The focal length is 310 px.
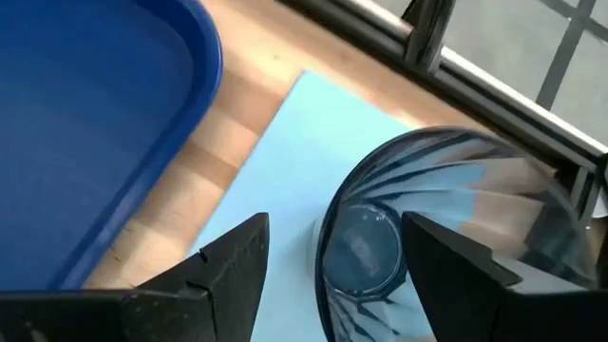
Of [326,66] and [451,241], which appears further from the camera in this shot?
[326,66]

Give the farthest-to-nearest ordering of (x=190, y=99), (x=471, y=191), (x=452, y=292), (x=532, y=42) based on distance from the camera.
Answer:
(x=532, y=42), (x=190, y=99), (x=471, y=191), (x=452, y=292)

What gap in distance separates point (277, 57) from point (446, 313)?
195mm

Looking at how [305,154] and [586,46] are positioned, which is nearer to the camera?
[305,154]

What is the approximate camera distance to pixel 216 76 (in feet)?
0.632

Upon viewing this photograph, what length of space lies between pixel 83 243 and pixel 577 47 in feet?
5.896

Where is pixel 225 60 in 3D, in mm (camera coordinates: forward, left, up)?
(216, 59, 77)

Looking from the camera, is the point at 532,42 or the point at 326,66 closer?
the point at 326,66

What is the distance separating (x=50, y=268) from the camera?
179 millimetres

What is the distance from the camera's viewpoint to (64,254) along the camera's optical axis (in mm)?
181

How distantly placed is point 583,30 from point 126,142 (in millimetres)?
1835

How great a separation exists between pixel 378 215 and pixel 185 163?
127 mm

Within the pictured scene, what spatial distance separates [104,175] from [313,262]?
0.143 meters

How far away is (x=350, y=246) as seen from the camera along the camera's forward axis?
0.619ft

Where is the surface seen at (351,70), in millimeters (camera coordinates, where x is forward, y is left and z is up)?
(227, -30, 73)

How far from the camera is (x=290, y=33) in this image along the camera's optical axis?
225 millimetres

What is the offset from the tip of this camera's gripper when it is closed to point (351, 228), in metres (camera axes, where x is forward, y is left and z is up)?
(0.079, -0.014, -0.017)

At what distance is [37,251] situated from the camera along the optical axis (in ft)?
0.588

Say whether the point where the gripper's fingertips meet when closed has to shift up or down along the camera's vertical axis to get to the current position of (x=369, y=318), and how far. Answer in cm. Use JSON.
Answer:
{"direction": "down", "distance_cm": 7.1}

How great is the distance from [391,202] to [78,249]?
18.8cm

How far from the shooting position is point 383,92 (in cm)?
22.7

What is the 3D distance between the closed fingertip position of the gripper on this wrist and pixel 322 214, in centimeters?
9.4

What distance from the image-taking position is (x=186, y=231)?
193 mm

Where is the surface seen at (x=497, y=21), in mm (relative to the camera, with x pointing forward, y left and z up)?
(1268, -779, 621)

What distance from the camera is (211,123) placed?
20.7 centimetres

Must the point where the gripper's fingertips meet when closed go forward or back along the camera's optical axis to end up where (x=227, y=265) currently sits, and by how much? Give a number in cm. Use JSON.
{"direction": "back", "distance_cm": 4.3}

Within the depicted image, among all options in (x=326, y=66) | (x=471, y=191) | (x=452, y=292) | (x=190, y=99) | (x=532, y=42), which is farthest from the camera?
(x=532, y=42)
